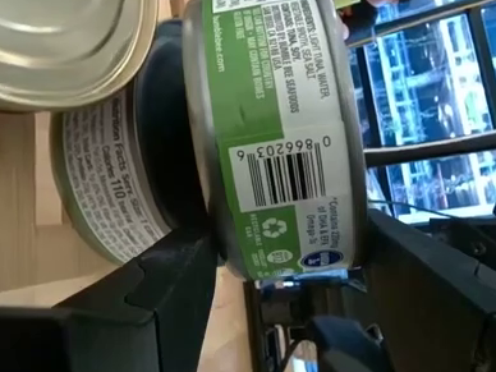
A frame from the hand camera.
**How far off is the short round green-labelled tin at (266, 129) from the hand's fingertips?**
33 mm.

